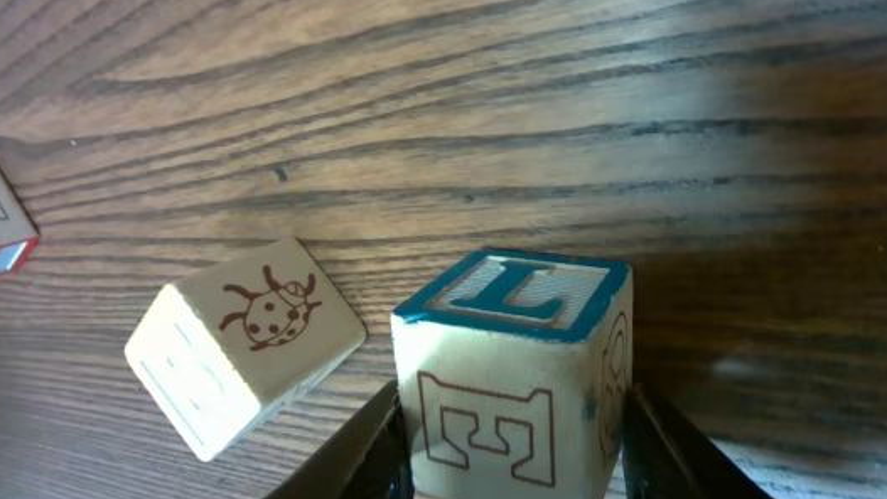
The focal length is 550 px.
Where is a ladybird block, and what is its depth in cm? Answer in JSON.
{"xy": [248, 329], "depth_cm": 10.5}
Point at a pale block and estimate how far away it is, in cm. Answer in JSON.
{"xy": [16, 246], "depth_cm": 17.6}
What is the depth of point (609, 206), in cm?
9.3
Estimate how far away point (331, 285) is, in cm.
12.5
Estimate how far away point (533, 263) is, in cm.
9.6
